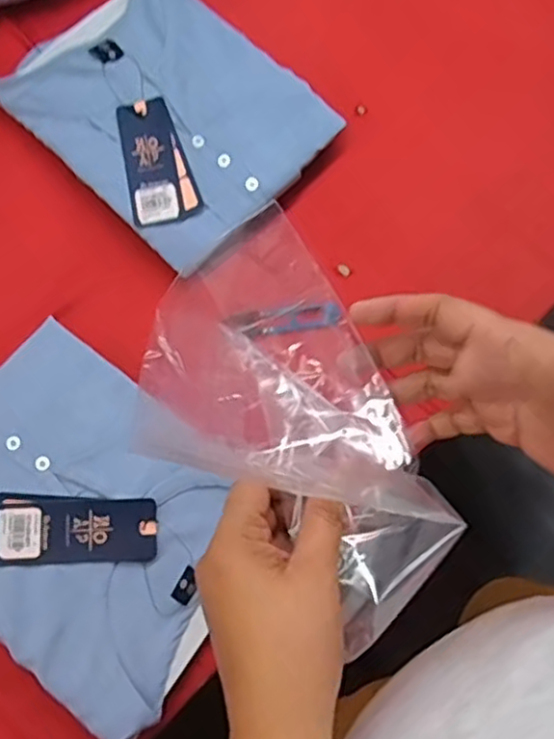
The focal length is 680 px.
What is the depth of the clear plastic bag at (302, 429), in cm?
39.5
